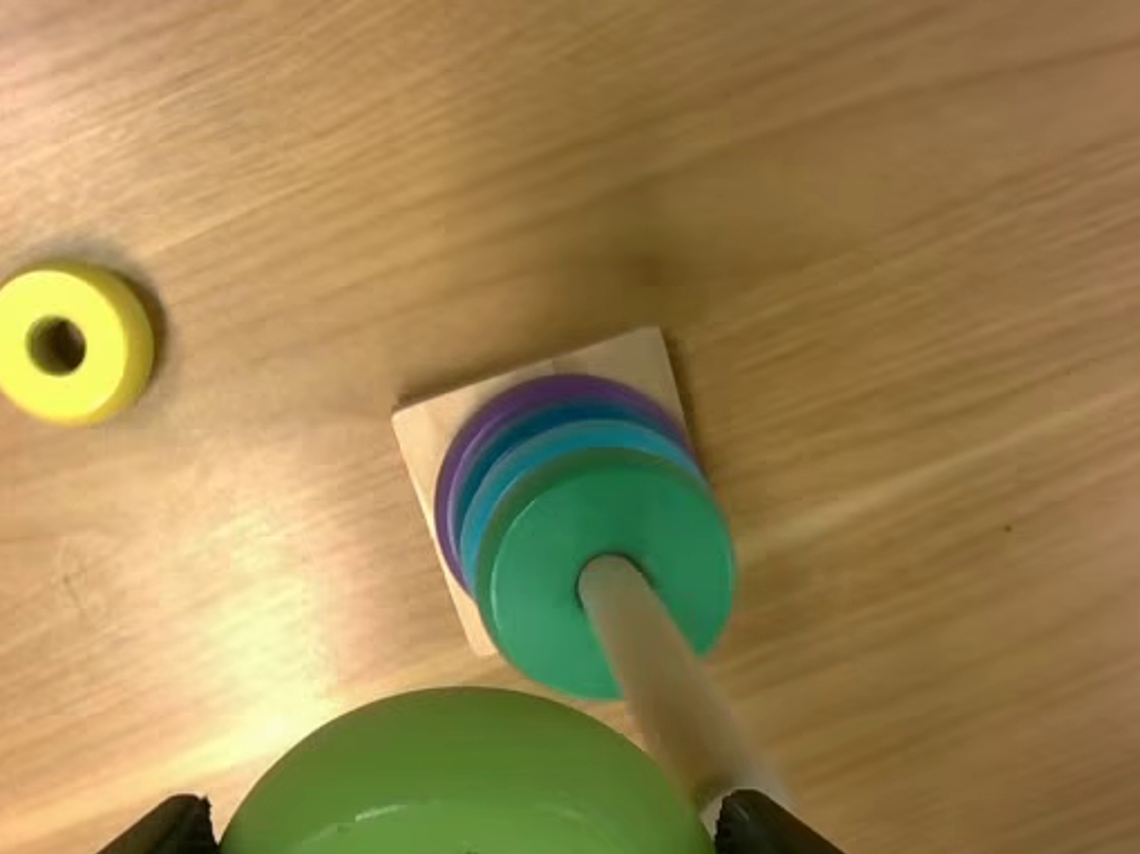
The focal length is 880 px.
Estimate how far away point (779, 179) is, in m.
0.26
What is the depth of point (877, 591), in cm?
29.8
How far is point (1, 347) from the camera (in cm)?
25.4
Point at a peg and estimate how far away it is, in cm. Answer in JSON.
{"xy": [653, 649], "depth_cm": 14.8}
